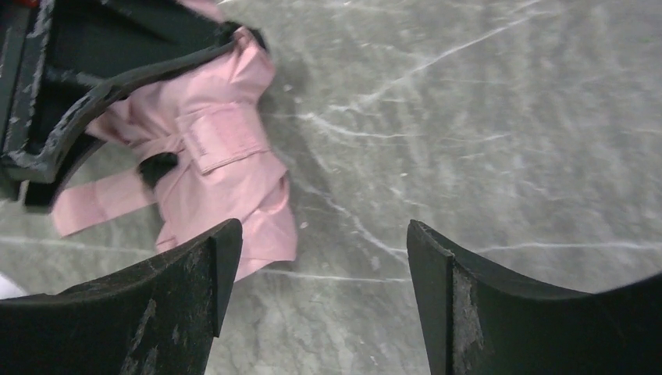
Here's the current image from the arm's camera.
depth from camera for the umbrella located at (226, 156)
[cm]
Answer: Approx. 17 cm.
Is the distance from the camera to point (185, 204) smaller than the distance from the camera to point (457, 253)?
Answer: No.
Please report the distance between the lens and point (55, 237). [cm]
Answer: Approx. 23 cm.
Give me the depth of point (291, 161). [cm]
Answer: Approx. 23 cm.
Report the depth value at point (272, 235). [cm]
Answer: Approx. 18 cm.
